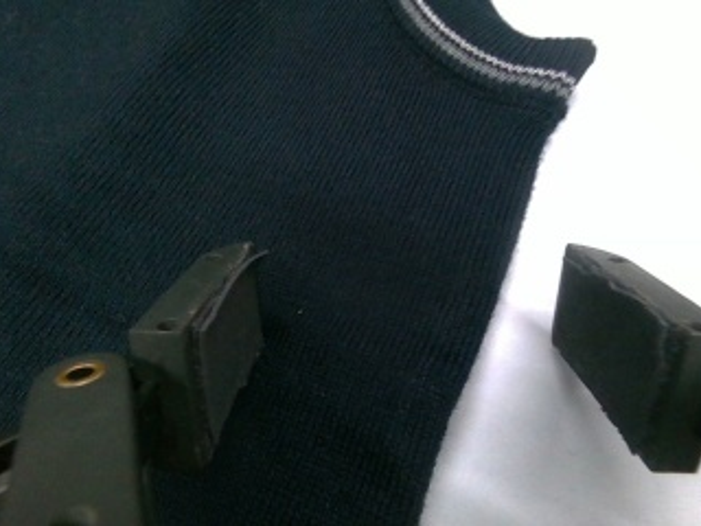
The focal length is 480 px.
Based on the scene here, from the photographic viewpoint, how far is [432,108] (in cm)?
14.9

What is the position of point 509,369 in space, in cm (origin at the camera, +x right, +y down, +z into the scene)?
(4.3, 2.8, 12.5)

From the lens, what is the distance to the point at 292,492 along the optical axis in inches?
3.82

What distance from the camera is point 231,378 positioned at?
0.280ft

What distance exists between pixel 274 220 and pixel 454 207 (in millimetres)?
49

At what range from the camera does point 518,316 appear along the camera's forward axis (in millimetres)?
127

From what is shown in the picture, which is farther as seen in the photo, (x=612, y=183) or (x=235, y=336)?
(x=612, y=183)

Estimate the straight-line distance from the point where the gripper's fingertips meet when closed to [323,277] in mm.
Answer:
22

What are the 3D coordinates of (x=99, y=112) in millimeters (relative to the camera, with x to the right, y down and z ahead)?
(-72, -43, 138)

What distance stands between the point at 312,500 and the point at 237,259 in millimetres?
51

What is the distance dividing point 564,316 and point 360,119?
0.267 ft

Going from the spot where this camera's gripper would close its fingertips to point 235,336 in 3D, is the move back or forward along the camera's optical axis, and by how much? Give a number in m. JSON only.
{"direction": "back", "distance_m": 0.024}

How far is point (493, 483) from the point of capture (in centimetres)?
11.8

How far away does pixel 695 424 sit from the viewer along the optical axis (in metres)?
0.071

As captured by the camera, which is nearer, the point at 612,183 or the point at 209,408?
the point at 209,408

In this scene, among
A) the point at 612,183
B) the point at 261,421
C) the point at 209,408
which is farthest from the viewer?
the point at 612,183

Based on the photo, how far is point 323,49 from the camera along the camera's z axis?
0.515 ft

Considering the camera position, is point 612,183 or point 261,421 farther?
point 612,183

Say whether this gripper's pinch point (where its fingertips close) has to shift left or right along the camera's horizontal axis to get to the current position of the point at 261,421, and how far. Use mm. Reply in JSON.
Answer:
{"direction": "left", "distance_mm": 32}

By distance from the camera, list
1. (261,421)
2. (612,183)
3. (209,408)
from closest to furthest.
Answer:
(209,408) < (261,421) < (612,183)

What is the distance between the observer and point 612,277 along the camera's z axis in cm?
8.5

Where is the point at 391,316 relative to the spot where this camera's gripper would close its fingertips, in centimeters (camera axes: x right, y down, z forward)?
(-0.4, 0.4, 0.1)

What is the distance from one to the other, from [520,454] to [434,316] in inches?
1.75

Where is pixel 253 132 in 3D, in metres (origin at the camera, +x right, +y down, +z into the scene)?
(-0.028, -0.038, 0.139)

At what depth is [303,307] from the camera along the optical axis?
0.115m

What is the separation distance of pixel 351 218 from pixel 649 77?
0.114 m

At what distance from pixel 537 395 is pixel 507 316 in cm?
2.2
